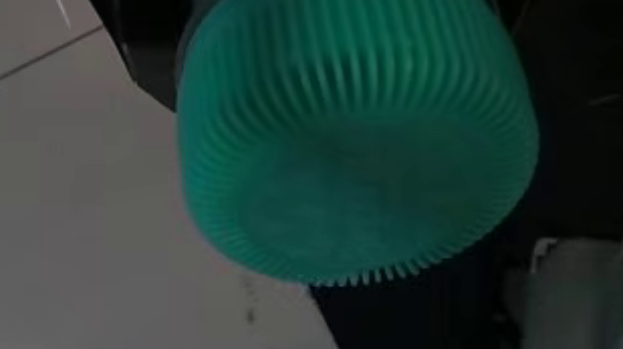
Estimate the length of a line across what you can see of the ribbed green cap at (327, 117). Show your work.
True size ≈ 3.0 cm
Edge pixels: (180, 145), (525, 80)
Size in the image = √((525 - 180)² + (145 - 80)²) = 351 px
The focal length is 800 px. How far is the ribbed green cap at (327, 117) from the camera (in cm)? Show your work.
Distance from the camera = focal length × true size / size in the image = 800 × 3.0 / 351 = 6.8 cm
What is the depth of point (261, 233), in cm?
7.3
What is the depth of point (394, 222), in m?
0.07
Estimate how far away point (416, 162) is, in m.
0.07
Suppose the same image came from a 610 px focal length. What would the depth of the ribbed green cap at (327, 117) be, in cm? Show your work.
Distance from the camera = focal length × true size / size in the image = 610 × 3.0 / 351 = 5.2 cm
